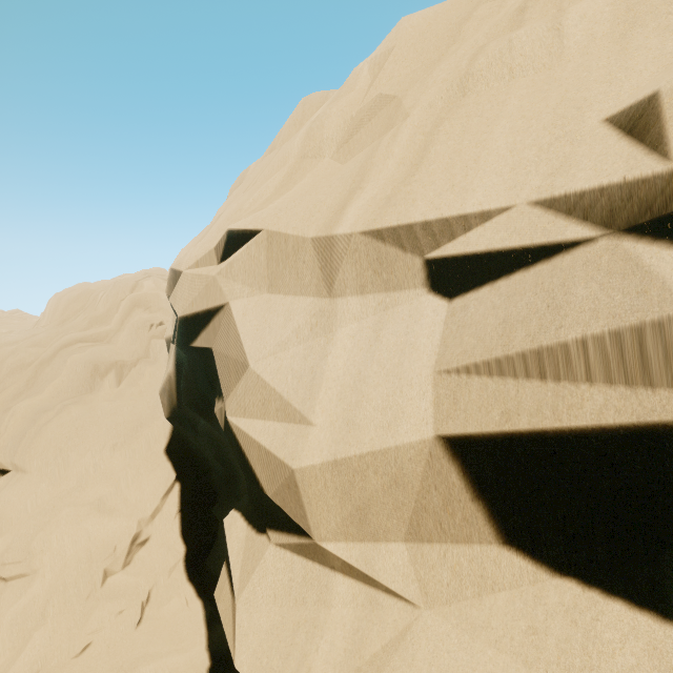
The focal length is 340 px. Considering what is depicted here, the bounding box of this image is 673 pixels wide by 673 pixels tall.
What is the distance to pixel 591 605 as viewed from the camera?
5.45 feet

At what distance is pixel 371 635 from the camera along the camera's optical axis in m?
2.30

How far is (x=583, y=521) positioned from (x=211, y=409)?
16.4ft

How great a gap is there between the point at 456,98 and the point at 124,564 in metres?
13.3

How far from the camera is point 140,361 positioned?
12406 millimetres

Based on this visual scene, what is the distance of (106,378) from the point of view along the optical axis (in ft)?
38.4

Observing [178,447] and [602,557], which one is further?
[178,447]

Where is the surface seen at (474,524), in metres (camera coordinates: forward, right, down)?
(2.05, 0.84, 1.14)

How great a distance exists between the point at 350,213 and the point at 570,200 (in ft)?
5.23

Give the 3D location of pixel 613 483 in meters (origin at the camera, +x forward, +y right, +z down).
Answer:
(1.57, 1.29, 0.68)

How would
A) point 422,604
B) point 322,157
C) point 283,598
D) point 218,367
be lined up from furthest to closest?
point 322,157
point 218,367
point 283,598
point 422,604

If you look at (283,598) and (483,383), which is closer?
(483,383)

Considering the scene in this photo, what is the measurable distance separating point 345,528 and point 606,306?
7.01ft

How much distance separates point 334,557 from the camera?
2533mm

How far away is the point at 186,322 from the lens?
461 cm

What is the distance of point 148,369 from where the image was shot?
1236 cm

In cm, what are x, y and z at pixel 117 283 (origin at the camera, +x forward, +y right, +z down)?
(1464, -954, -231)

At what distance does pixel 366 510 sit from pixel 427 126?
317 centimetres

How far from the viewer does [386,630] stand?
7.45 feet

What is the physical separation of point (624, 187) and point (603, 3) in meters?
2.46

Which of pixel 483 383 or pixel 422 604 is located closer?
pixel 483 383

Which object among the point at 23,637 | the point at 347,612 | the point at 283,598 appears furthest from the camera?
the point at 23,637

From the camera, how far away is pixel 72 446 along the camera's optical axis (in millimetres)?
10086
